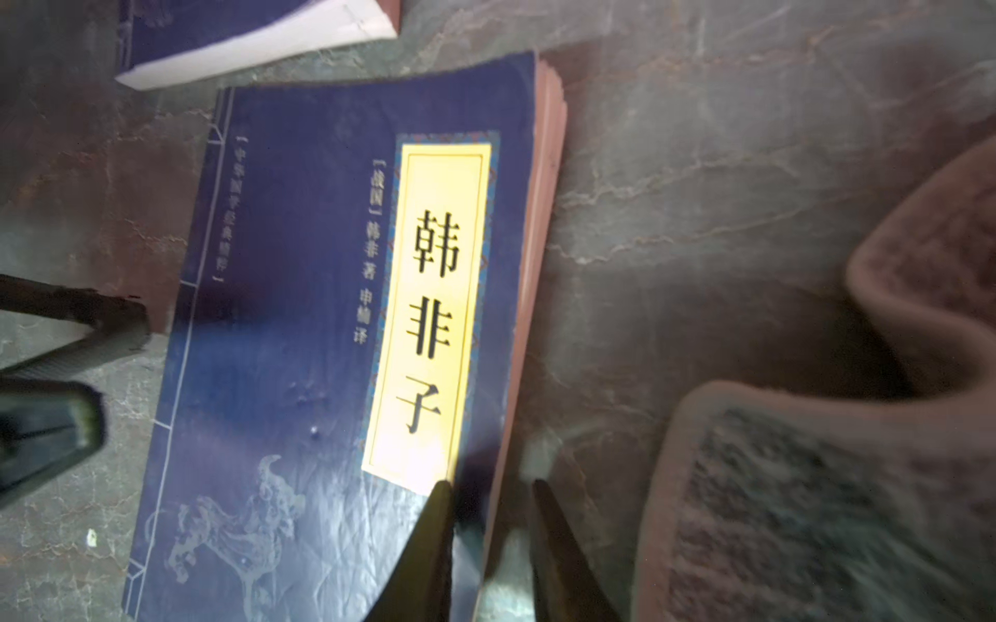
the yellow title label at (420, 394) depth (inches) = 3.9
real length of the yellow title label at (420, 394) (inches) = 3.6
